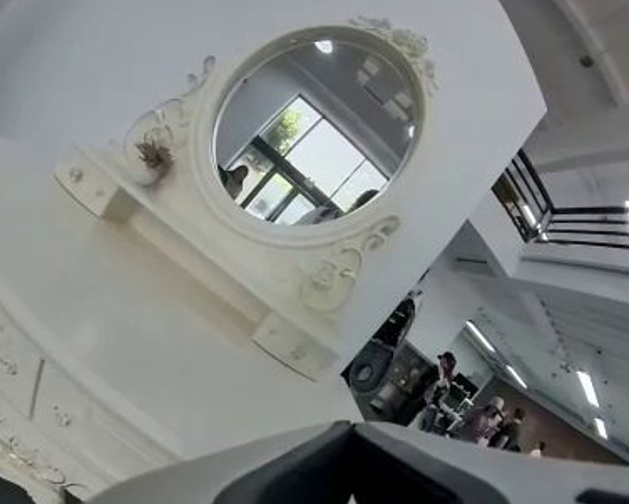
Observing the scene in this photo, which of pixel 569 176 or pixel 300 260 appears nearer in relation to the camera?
pixel 300 260

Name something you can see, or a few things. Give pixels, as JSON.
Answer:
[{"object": "oval mirror", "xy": [311, 131]}]

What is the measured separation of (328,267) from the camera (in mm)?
586

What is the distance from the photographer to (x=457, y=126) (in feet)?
2.09

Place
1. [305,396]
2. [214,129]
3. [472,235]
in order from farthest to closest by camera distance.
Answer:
[472,235]
[214,129]
[305,396]

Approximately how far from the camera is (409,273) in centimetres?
66.2

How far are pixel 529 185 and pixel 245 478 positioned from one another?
157.43 inches

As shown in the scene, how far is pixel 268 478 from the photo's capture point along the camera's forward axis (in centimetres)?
5.5

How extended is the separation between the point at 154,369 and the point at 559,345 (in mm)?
4998

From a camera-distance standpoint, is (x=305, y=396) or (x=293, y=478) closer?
(x=293, y=478)

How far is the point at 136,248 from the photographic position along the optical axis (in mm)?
460

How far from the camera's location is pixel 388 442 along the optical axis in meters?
0.07

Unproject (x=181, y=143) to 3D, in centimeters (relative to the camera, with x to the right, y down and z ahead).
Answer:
(-30.2, -25.3, 54.9)

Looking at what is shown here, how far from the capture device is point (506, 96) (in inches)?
26.35

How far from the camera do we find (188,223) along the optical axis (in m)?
0.56

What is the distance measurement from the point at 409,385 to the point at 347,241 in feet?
11.71

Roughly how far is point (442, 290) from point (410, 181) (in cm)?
357.9

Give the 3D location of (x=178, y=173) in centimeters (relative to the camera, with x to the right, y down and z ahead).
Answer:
(-30.9, -18.5, 55.6)
